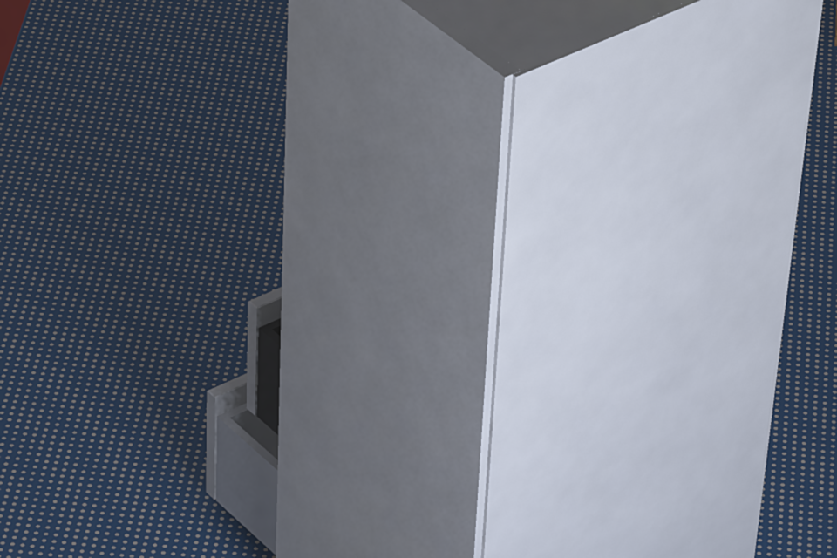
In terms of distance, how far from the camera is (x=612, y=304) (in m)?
2.899

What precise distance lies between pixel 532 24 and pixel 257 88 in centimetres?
113.6

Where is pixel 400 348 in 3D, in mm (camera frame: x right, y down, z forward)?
(-14, 53, 2936)

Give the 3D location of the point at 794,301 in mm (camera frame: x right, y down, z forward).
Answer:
(353, 21, 3610)

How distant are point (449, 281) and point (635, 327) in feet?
0.562

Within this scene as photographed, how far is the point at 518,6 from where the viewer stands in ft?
9.058

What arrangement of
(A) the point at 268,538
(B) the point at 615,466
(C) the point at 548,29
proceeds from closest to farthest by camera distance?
(C) the point at 548,29
(B) the point at 615,466
(A) the point at 268,538

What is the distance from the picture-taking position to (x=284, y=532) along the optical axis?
10.484 ft

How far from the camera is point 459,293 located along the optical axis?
9.314ft

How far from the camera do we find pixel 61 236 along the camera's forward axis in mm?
3644

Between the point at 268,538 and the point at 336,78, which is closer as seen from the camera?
the point at 336,78

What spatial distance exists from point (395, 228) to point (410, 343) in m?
0.097

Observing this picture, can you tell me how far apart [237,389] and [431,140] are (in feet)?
1.768

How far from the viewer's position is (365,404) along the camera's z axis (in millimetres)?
3010

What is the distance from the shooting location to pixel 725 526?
124.21 inches

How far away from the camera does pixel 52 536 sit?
10.842 feet

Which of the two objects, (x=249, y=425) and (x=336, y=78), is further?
(x=249, y=425)

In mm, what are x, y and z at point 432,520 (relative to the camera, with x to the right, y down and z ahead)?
(11, 188, 2991)

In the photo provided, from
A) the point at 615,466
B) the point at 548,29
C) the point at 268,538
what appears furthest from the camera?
the point at 268,538

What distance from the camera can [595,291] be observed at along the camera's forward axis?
2.877 metres

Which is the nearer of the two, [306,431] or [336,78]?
[336,78]

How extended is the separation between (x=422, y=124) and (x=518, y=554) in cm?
38.7

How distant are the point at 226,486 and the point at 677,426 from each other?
460 millimetres
